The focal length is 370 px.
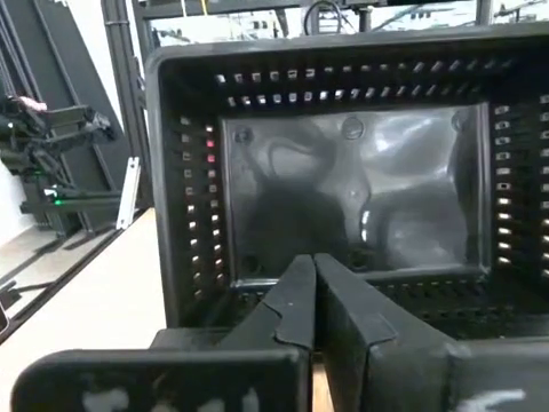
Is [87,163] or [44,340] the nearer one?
[44,340]

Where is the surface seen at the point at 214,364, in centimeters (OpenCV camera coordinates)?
(-0.6, 1.5, 3.4)

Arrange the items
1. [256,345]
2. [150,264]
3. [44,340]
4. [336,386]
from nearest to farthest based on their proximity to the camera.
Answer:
[256,345], [336,386], [44,340], [150,264]

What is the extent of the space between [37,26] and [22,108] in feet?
8.568

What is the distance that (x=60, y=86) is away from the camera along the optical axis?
2.883m

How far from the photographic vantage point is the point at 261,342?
0.059 meters

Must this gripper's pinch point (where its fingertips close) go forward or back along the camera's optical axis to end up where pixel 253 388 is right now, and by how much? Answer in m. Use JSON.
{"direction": "back", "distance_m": 0.074}

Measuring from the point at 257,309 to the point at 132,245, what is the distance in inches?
21.97

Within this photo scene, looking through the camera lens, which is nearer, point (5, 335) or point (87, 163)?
point (5, 335)

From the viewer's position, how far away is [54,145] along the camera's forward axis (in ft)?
3.009

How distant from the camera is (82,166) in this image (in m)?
2.826

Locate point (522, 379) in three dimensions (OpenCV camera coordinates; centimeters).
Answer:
(2.3, 1.6, 3.4)

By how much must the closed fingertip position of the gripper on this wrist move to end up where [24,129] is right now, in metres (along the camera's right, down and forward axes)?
(-0.564, -0.186, 0.714)

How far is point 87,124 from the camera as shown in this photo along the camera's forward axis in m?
1.128

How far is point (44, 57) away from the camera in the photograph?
9.212 feet

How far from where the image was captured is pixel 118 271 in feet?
1.663

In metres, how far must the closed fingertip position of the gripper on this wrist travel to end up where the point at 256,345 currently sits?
0.053

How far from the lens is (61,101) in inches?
112.40

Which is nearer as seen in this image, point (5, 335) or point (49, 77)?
point (5, 335)

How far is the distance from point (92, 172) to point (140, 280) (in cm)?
275.0

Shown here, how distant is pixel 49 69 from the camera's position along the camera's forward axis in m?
2.839

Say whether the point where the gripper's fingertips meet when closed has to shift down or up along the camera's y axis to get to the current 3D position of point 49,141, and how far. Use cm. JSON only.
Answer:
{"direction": "up", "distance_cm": 17.3}

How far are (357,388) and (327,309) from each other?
2.1 centimetres

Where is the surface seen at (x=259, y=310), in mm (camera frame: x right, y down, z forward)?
(-3, 20, 70)

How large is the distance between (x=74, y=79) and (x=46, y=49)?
10.90 inches

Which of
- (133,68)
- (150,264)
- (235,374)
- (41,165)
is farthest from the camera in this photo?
(41,165)
